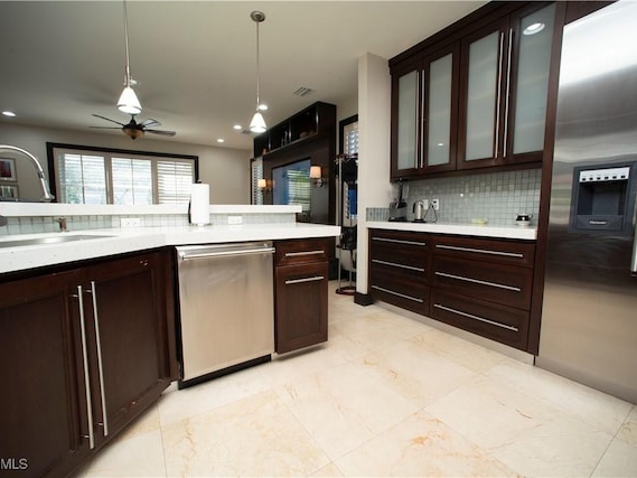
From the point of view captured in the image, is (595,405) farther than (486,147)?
No

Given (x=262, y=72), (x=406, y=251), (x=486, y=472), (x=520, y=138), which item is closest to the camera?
(x=486, y=472)

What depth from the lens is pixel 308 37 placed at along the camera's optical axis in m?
2.72

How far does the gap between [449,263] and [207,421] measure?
208 centimetres

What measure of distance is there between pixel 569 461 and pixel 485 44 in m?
2.83

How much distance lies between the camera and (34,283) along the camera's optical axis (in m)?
0.89

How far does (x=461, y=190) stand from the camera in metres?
2.94

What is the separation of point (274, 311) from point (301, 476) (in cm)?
93

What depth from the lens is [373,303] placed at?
3.25 metres

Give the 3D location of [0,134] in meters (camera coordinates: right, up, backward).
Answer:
(-6.23, 2.03, -5.24)

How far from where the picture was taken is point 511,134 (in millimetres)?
2247

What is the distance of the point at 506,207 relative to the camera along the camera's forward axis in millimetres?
2610

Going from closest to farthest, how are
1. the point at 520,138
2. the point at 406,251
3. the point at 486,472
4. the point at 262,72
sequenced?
the point at 486,472, the point at 520,138, the point at 406,251, the point at 262,72

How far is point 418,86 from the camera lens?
2854 millimetres

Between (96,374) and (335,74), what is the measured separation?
3.72 metres

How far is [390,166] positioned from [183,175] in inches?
238

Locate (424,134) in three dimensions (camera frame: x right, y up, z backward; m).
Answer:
(1.05, 1.04, -2.83)

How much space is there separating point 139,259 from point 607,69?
2.70 meters

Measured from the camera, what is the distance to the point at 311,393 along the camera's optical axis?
166 cm

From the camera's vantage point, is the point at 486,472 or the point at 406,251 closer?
the point at 486,472

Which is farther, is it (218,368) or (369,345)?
(369,345)

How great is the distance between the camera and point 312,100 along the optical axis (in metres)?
4.37

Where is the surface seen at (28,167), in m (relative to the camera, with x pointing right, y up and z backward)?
(-5.82, 1.43, -5.38)
